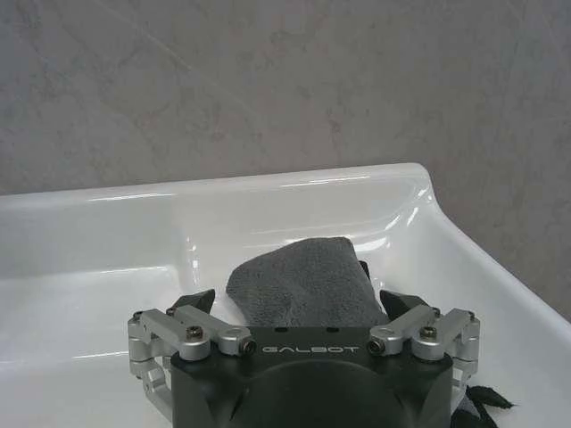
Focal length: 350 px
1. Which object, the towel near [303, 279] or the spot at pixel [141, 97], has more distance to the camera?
the spot at pixel [141, 97]
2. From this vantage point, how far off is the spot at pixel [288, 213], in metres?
0.295 m
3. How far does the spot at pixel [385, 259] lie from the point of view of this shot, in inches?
11.3 in
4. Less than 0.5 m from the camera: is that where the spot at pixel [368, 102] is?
yes
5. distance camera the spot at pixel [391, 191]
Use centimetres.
29.7 cm
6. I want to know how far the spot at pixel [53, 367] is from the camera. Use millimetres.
226 mm
